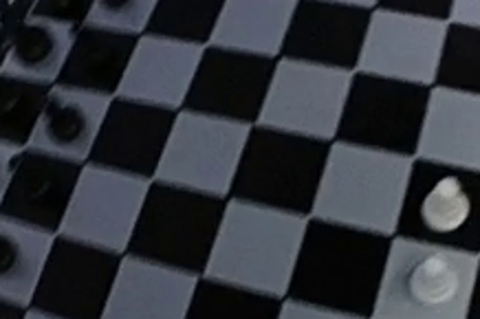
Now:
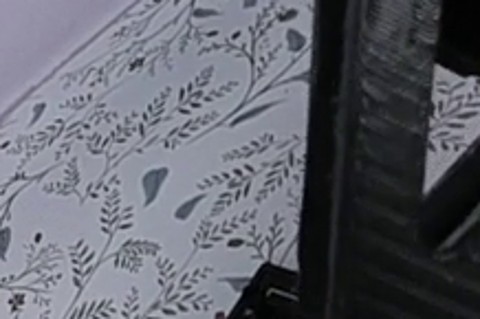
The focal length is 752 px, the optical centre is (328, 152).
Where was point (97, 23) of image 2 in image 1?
out of view
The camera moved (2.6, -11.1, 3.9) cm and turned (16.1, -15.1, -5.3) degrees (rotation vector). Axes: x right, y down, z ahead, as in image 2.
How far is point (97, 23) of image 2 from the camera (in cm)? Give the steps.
Same point in image 1: out of view, so can't triangulate
Estimated depth ≈ 65.2 cm
